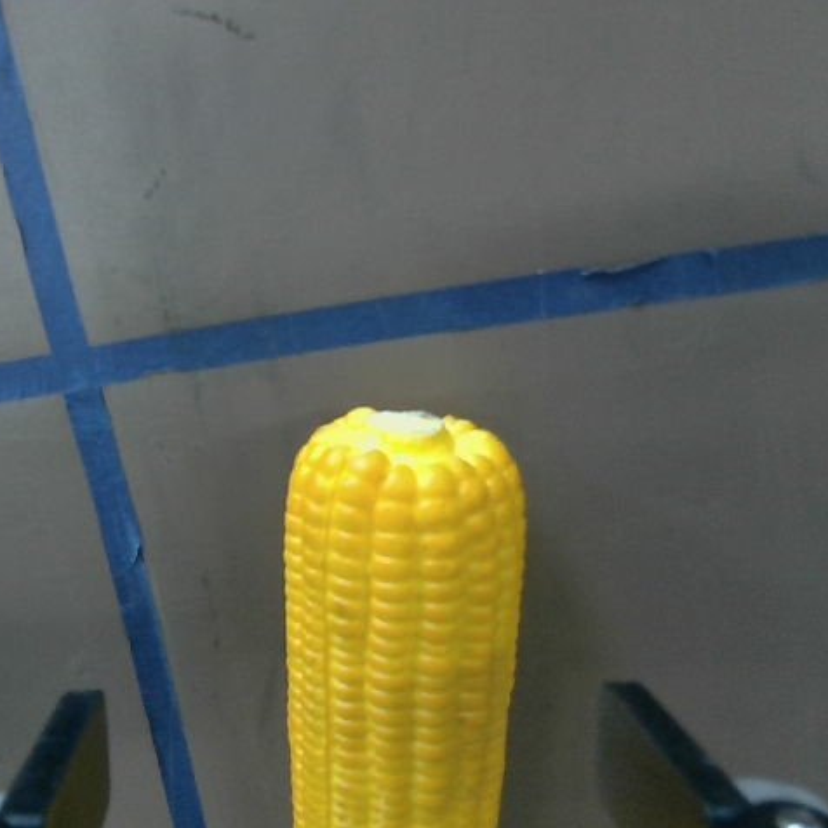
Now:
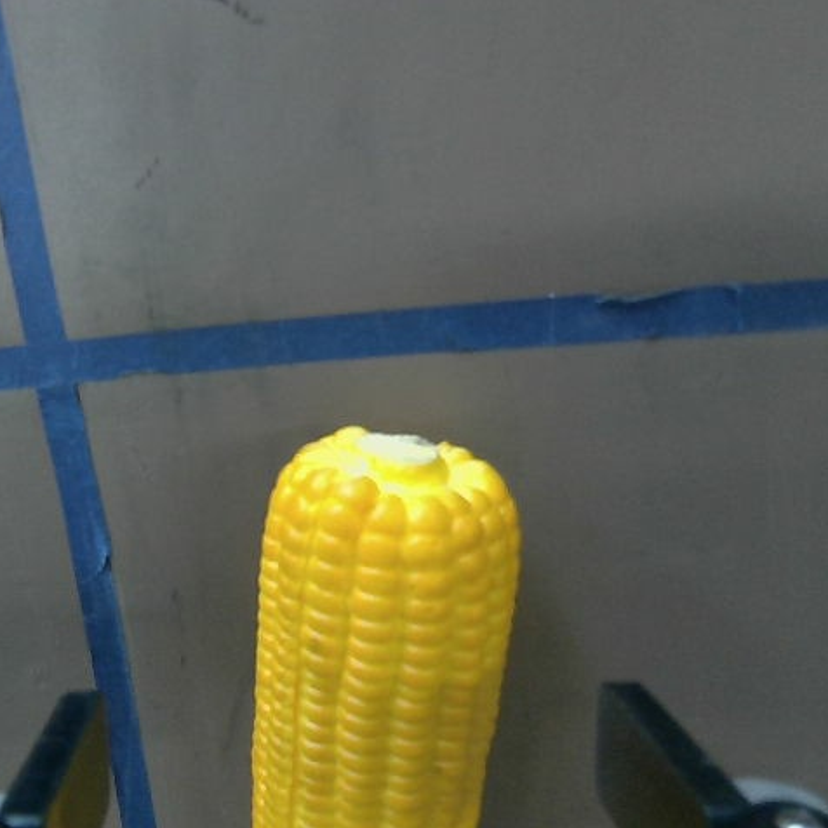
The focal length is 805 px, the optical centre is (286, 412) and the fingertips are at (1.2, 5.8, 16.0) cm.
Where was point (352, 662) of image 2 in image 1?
[376, 622]
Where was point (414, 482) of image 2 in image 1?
[422, 452]
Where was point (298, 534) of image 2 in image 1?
[317, 508]
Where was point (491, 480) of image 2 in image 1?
[493, 447]
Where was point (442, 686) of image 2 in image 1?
[460, 639]
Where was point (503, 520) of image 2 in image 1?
[507, 483]
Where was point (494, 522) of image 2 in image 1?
[499, 485]
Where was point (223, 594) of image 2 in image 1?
[251, 574]
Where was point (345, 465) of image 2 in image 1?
[357, 441]
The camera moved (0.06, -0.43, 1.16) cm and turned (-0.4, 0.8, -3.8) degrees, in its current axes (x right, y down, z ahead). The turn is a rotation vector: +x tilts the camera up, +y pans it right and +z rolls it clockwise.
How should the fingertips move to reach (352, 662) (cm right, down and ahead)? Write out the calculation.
Match in image 1: (376, 622)
Lens distortion: small
Without the rotation = (376, 622) rotated by (0.4, -0.8, 3.8) degrees = (351, 621)
Parallax in y = 621 - 662 = -41 px
Pixels from centre = 621 - 412 = 209 px
Depth = (focal length * move down - pixels from centre * move ahead) / parallax = (805 * (-0.43) - 209 * 1.16) / (-41) = (-346.15 - 242.44) / (-41) = -588.59 / (-41) = 14.4 cm
Right of the camera = (x - centre x) * depth / focal length = (352 - 286) * 14.4 / 805 = 1.2 cm
Down from the camera = (y - centre y) * depth / focal length = (662 - 412) * 14.4 / 805 = 4.5 cm
Offset = (right, down, depth) - fingertips = (1.2, 4.5, 14.4) - (1.2, 5.8, 16.0) = (0.0, -1.3, -1.6) cm
Between the fingers? maybe
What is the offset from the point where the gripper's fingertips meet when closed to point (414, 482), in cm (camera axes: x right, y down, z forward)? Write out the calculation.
Match in image 1: (422, 452)
Lens distortion: small
Without the rotation = (422, 452) rotated by (0.4, -0.8, 3.8) degrees = (408, 455)
Parallax in y = 455 - 482 = -27 px
Pixels from centre = 455 - 412 = 43 px
Depth = (focal length * move down - pixels from centre * move ahead) / parallax = (805 * (-0.43) - 43 * 1.16) / (-27) = (-346.15 - 49.88) / (-27) = -396.03 / (-27) = 14.7 cm
Right of the camera = (x - centre x) * depth / focal length = (414 - 286) * 14.7 / 805 = 2.3 cm
Down from the camera = (y - centre y) * depth / focal length = (482 - 412) * 14.7 / 805 = 1.3 cm
Offset = (right, down, depth) - fingertips = (2.3, 1.3, 14.7) - (1.2, 5.8, 16.0) = (1.1, -4.5, -1.3) cm
Between the fingers? no
